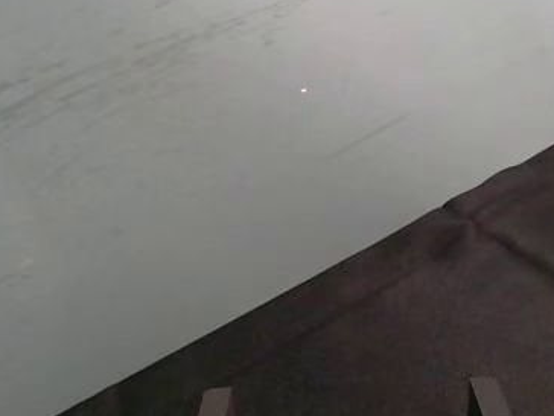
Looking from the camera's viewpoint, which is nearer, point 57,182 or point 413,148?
point 57,182

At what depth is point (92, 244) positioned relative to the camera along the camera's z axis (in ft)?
2.272

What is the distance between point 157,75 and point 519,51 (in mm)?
461

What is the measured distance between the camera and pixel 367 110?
2.370 ft

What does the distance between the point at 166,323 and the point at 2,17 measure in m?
0.387

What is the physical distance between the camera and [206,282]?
29.48 inches

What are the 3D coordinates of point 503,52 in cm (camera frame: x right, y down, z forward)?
(29.2, -20.1, 74.4)

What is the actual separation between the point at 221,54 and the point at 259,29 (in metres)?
0.050

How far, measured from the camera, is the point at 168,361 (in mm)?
423

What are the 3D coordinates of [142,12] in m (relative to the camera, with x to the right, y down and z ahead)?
(-0.138, -0.201, 0.617)

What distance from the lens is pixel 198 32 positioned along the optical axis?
63.8cm

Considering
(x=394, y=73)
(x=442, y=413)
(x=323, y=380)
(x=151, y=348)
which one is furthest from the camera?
(x=151, y=348)

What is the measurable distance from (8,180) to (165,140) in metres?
0.164

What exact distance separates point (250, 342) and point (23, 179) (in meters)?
0.366

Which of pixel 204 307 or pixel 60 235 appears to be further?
pixel 204 307

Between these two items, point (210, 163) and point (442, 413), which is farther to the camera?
point (210, 163)

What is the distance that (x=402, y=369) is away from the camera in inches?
12.83

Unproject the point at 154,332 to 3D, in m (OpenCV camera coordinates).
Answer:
(-0.147, 0.151, 0.755)

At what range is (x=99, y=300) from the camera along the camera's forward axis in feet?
2.361

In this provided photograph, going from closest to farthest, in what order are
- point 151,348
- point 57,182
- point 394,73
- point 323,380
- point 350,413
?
point 350,413 < point 323,380 < point 57,182 < point 394,73 < point 151,348

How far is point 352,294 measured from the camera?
39.9 cm

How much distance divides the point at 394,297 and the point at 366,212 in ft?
1.318

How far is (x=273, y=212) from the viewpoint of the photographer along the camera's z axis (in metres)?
0.738
